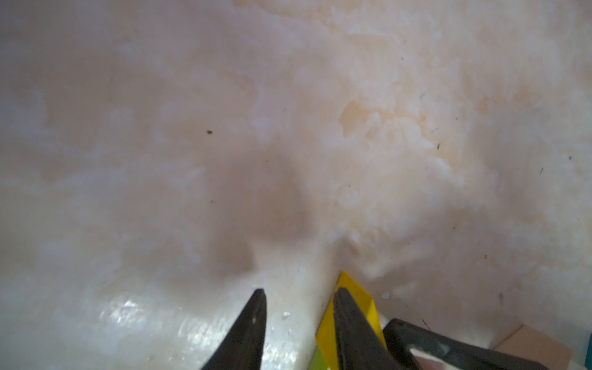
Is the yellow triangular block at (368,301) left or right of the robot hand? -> right
